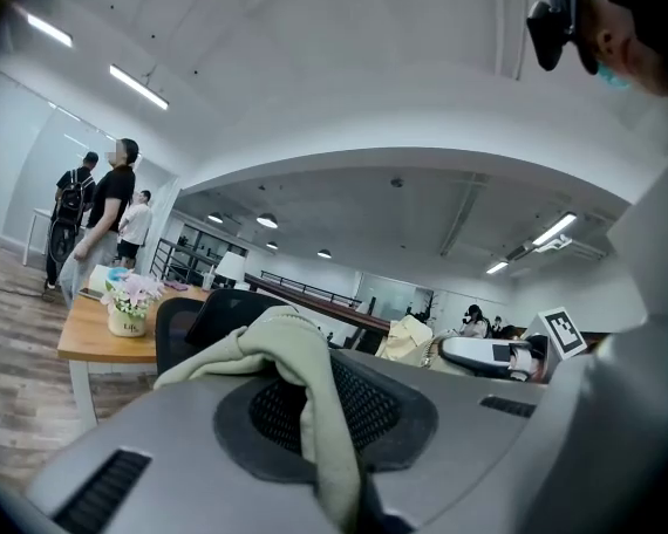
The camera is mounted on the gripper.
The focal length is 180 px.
Given 6.6 metres, is pixel 299,190 nearer the camera than that? Answer yes or no.

yes

Estimate the real-world distance between pixel 227,151 and the bag at 407,341.

3.41 metres

which of pixel 263,123 and the bag at 407,341 does the camera see from farther away

pixel 263,123

Give the 3D distance separating pixel 299,190 and pixel 389,139.

3.23 metres

